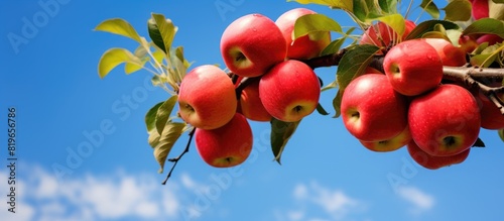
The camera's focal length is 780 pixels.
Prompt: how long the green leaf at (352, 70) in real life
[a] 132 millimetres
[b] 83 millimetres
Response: b

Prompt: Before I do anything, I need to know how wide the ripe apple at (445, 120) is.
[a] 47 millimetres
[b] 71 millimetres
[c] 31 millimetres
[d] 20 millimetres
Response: b

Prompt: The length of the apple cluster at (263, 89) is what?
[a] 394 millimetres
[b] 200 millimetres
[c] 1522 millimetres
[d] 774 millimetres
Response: b

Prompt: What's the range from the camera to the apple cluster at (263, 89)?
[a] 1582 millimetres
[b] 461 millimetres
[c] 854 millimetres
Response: c

